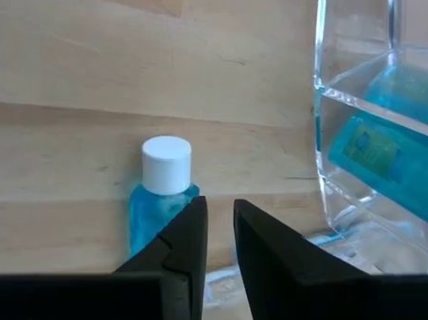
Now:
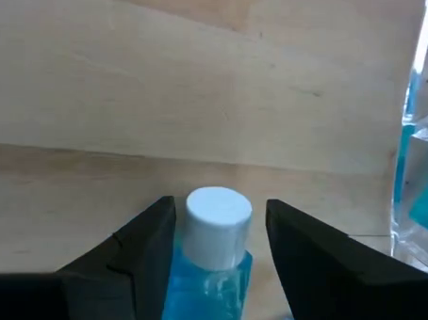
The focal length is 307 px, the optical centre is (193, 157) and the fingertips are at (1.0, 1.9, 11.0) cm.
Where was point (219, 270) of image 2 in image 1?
[171, 194]
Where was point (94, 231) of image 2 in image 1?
[80, 170]
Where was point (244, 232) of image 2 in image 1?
[186, 164]
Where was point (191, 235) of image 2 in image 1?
[149, 171]
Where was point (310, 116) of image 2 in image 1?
[239, 80]
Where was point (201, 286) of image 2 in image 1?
[158, 209]
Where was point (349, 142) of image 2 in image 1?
[273, 100]
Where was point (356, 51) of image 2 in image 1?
[269, 28]
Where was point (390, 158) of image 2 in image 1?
[310, 112]
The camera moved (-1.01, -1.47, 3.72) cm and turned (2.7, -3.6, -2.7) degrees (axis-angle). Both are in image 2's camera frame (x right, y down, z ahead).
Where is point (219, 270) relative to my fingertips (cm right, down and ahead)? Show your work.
In image 1: (171, 194)
Lens distortion: small
Corrected for the turn = (171, 194) rotated by (-2.7, 3.6, 2.7) degrees = (188, 208)
Parallax in y = 208 - 270 = -62 px
Pixels from centre = 208 - 157 = 51 px
Depth = (focal length · move down - pixels from centre · move ahead) / parallax = (307 · (-1.47) - 51 · 3.72) / (-62) = (-451.29 - 189.72) / (-62) = -641.01 / (-62) = 10.3 cm
Right of the camera = (x - centre x) · depth / focal length = (219 - 193) · 10.3 / 307 = 0.9 cm
Down from the camera = (y - centre y) · depth / focal length = (270 - 157) · 10.3 / 307 = 3.8 cm
From the fingertips = (right, down, depth) - fingertips = (0.9, 3.8, 10.3) - (1.0, 1.9, 11.0) = (-0.1, 1.9, -0.7) cm
Would closing now pinch that exact spot? maybe
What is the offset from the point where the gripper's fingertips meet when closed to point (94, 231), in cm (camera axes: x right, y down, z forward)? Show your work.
In image 1: (80, 170)
Lens distortion: small
Corrected for the turn = (80, 170) rotated by (-2.7, 3.6, 2.7) degrees = (100, 179)
Parallax in y = 179 - 231 = -52 px
Pixels from centre = 179 - 157 = 22 px
Depth = (focal length · move down - pixels from centre · move ahead) / parallax = (307 · (-1.47) - 22 · 3.72) / (-52) = (-451.29 - 81.84) / (-52) = -533.13 / (-52) = 10.3 cm
Right of the camera = (x - centre x) · depth / focal length = (94 - 193) · 10.3 / 307 = -3.3 cm
Down from the camera = (y - centre y) · depth / focal length = (231 - 157) · 10.3 / 307 = 2.5 cm
From the fingertips = (right, down, depth) - fingertips = (-3.3, 2.5, 10.3) - (1.0, 1.9, 11.0) = (-4.3, 0.6, -0.7) cm
Would closing now pinch that exact spot? maybe
